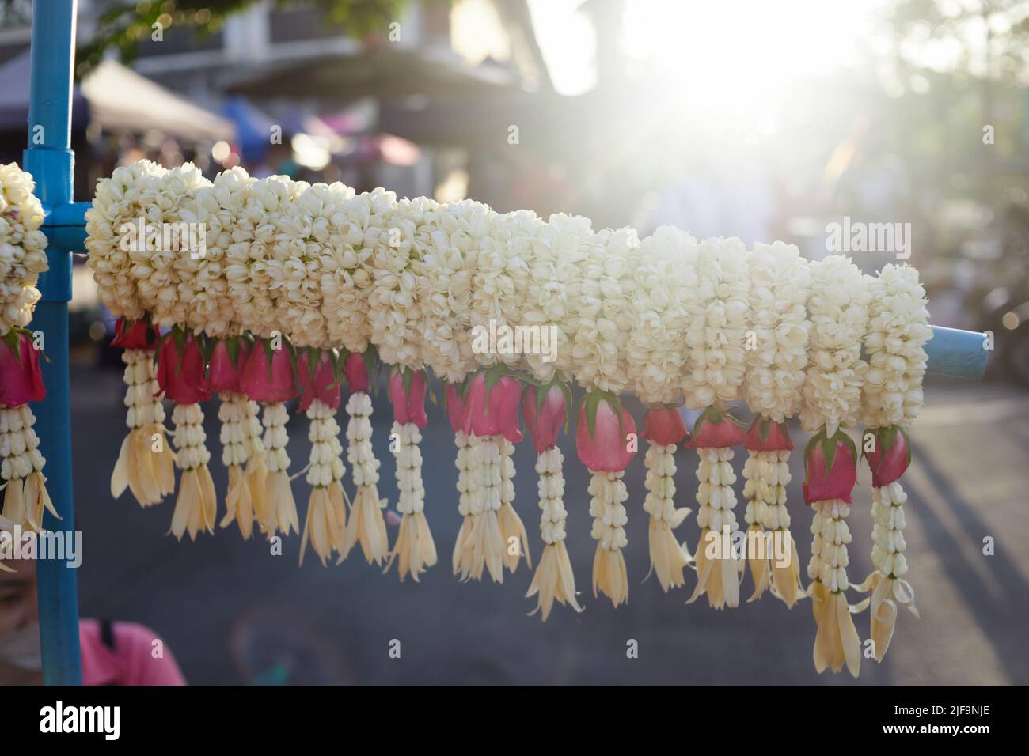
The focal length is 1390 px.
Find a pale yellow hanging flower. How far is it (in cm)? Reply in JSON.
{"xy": [366, 485], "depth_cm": 79.0}
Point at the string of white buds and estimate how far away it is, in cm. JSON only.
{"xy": [833, 587], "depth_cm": 72.7}
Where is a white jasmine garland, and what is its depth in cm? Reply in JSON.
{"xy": [836, 345], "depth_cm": 69.6}
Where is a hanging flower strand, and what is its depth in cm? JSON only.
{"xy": [832, 450], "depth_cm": 71.8}
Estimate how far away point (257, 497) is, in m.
0.825
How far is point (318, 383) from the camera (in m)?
0.786
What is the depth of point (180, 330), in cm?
81.1
